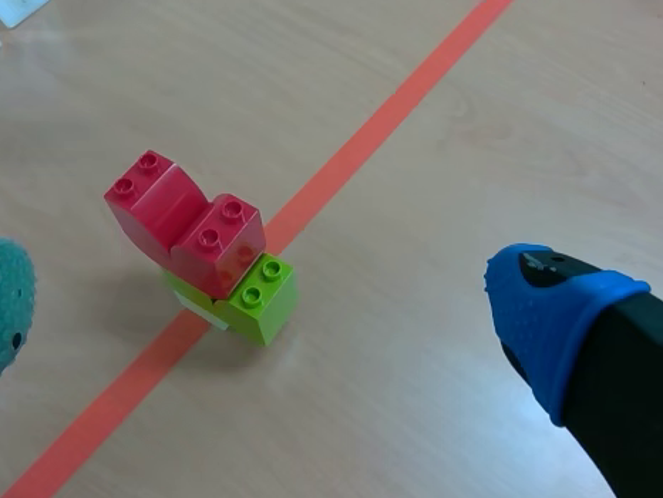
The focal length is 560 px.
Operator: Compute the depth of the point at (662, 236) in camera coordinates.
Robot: 34.0 cm
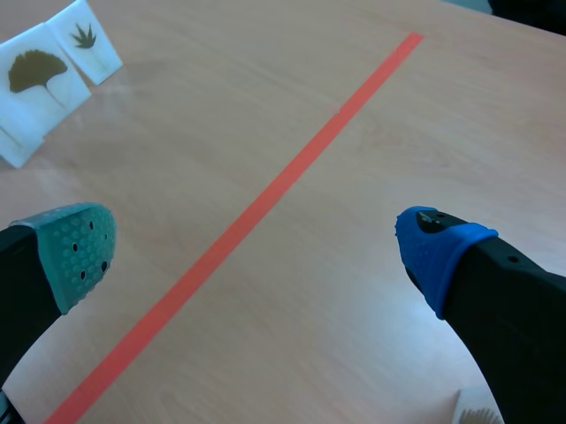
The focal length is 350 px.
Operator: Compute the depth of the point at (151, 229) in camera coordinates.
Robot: 34.4 cm
